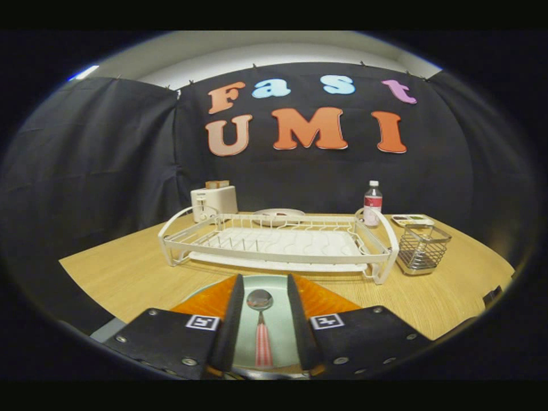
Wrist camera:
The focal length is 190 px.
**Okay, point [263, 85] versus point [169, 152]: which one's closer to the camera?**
point [263, 85]

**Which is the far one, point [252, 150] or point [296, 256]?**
point [252, 150]

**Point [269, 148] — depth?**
roughly 88.5 cm

